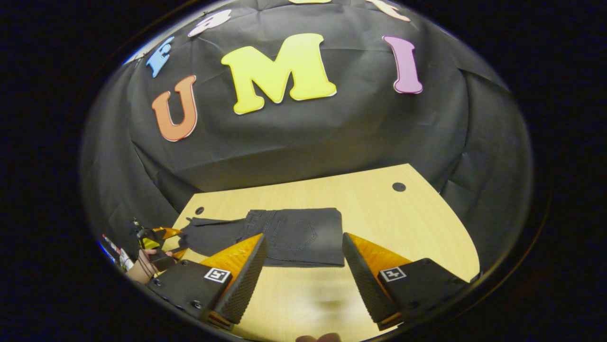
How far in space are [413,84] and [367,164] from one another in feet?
1.48

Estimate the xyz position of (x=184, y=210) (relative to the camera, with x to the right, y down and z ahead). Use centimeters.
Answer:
(-63.7, 21.6, 59.8)

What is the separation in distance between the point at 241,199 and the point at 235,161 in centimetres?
18.7

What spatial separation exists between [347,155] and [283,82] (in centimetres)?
38.6

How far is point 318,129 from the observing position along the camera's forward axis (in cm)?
50.1

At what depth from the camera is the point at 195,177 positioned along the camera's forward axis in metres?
0.61

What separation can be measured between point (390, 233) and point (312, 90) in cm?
55.2

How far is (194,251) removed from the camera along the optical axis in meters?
0.37

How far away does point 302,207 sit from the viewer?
517mm

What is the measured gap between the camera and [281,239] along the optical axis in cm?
37.5

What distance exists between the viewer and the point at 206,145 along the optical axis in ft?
1.72

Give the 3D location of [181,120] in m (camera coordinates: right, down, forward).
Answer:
(-0.510, -0.255, 0.438)

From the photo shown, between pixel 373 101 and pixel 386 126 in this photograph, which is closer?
pixel 373 101

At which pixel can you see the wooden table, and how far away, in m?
(418, 223), 0.346 m

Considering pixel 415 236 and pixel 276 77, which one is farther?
pixel 276 77

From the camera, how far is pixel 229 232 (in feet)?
1.43

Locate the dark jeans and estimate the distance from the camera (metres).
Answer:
(293, 235), 0.379 metres

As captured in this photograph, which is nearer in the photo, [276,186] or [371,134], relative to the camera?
[371,134]

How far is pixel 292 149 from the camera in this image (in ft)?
1.80
